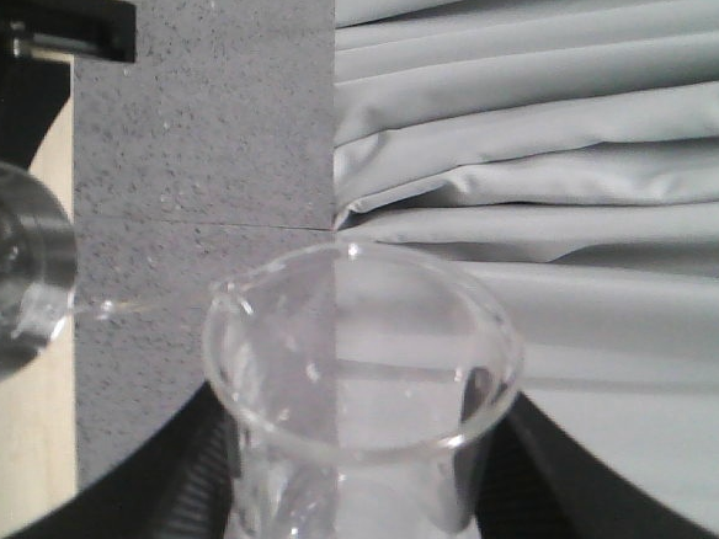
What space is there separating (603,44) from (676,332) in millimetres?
242

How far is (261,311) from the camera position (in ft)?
0.35

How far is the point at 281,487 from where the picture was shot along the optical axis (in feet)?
0.30

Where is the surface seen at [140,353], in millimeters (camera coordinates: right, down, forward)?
(-132, 51, 368)

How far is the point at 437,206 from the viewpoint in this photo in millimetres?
555

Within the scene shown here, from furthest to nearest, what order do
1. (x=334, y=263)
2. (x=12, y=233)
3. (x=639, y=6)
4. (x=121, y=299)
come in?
(x=639, y=6), (x=121, y=299), (x=12, y=233), (x=334, y=263)

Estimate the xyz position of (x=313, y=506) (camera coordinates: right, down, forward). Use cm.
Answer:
(-0.7, 3.8, 9.8)

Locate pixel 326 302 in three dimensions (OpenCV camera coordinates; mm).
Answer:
(-6, 6, 119)

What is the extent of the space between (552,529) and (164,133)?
359mm

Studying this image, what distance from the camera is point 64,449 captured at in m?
0.30

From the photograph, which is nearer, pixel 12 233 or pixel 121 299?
pixel 12 233

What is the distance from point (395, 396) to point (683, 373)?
471mm

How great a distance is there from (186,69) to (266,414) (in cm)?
33.3

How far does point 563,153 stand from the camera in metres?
0.50

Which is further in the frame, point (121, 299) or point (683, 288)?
point (683, 288)

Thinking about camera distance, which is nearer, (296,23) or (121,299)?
(121,299)

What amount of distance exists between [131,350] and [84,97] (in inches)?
5.72

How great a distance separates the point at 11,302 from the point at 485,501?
0.11m

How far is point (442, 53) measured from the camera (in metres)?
0.55

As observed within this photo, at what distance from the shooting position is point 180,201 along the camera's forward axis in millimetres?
396

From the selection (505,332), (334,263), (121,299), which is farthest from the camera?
(121,299)

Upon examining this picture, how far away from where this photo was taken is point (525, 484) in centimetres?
8.6

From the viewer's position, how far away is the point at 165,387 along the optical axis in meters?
0.39
